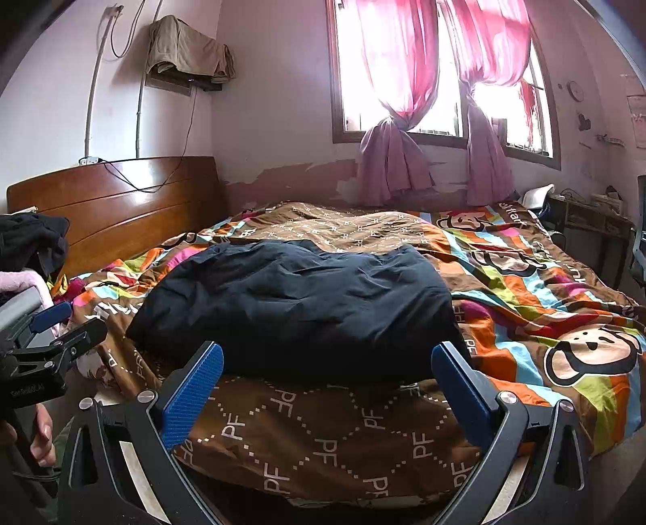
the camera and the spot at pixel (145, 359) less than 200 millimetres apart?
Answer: No
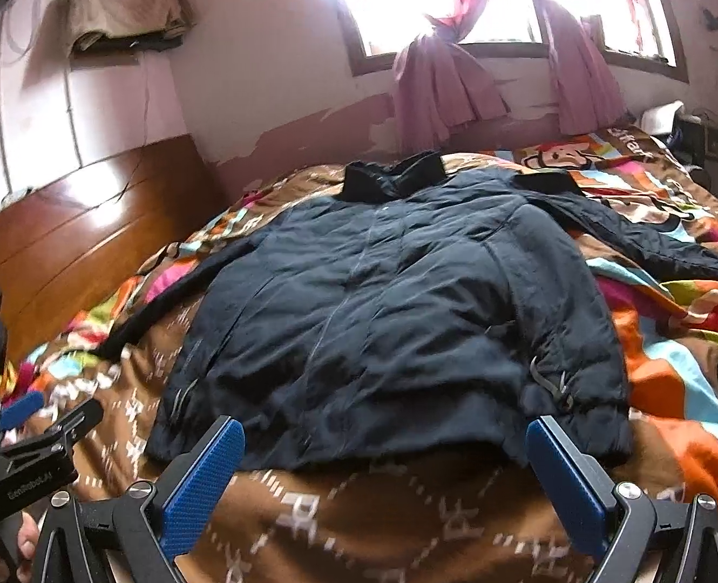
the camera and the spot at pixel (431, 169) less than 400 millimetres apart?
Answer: No
